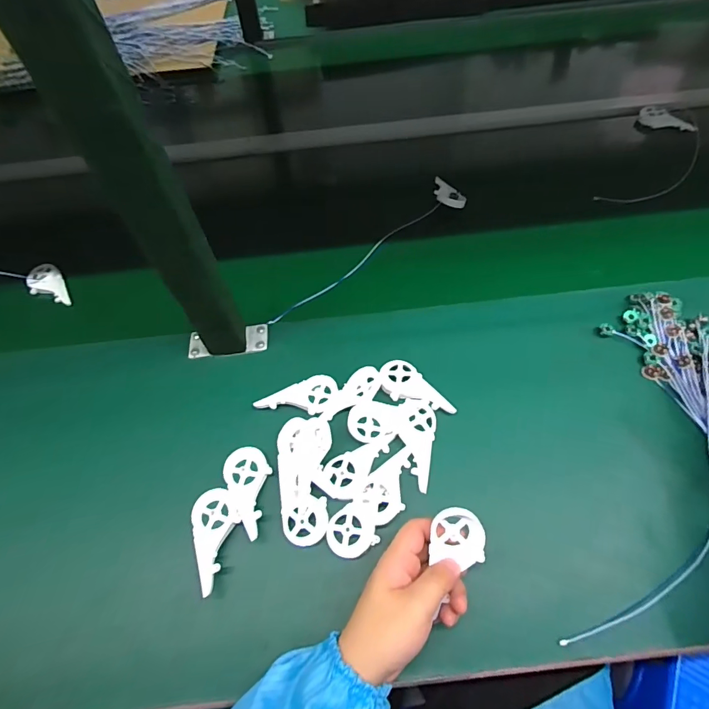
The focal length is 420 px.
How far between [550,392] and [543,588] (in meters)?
0.21

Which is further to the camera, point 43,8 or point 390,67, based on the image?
point 390,67

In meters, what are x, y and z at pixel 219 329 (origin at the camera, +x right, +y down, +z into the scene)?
(-0.158, -0.029, 0.488)

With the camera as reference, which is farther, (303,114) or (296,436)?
(303,114)

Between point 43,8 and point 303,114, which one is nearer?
point 43,8

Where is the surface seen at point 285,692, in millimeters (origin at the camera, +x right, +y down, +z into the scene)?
(-53, 260, 320)

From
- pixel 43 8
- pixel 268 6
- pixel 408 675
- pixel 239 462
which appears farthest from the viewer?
pixel 268 6

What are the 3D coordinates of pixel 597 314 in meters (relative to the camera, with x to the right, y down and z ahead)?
(0.312, -0.051, 0.533)

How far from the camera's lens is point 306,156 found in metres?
1.25

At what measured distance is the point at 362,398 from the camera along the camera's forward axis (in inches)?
18.47

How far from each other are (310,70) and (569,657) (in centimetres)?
130.1

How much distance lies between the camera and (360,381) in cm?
48.8

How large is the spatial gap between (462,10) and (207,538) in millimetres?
1312

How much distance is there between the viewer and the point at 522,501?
439mm

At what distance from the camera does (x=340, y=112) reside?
4.053 ft

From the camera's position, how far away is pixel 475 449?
0.46 metres

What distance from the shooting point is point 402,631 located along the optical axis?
31.1 cm

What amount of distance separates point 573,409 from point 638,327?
136mm

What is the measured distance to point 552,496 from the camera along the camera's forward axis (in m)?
0.44

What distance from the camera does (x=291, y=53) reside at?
105.2 centimetres

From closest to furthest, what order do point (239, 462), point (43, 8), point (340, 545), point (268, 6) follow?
point (43, 8) → point (340, 545) → point (239, 462) → point (268, 6)

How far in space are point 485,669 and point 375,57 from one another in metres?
1.34

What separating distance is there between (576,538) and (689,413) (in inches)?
7.45
